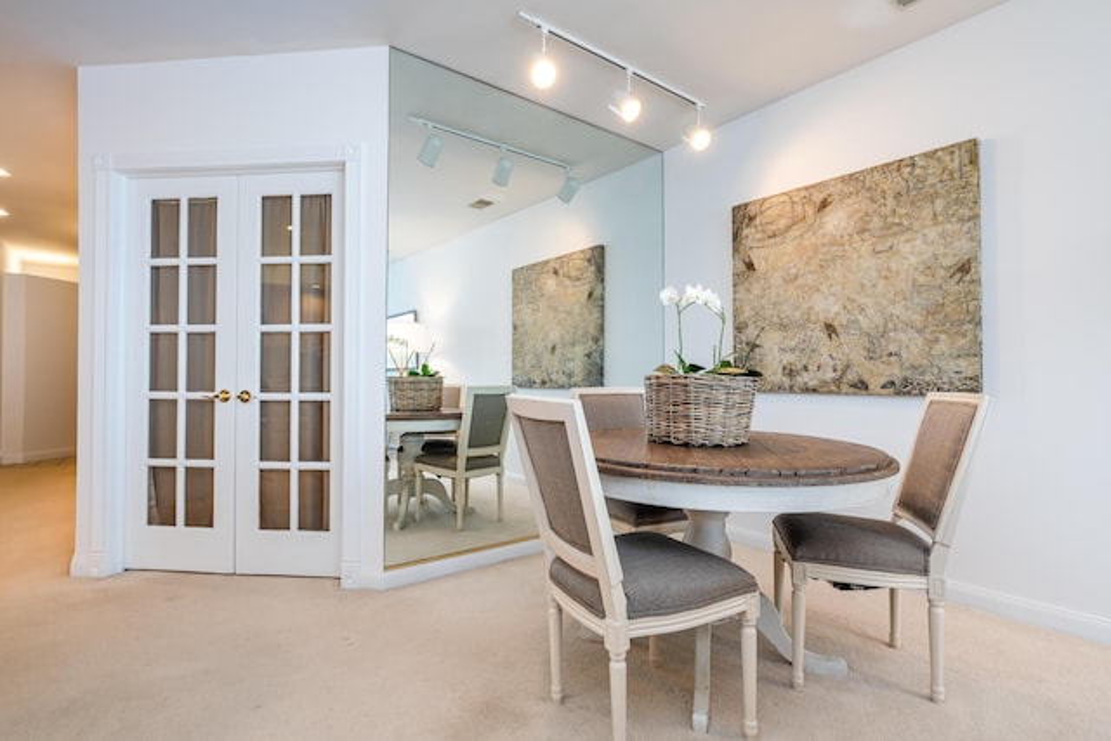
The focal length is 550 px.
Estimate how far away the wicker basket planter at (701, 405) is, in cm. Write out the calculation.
Endpoints: (645, 409), (753, 411)
Actual span ~ 34.1 cm
Span in the image = sqrt((753 - 645)**2 + (411 - 409)**2) = 108 px
Distance = focal length * actual span / span in the image = 550 * 34.1 / 108 = 173.7 cm
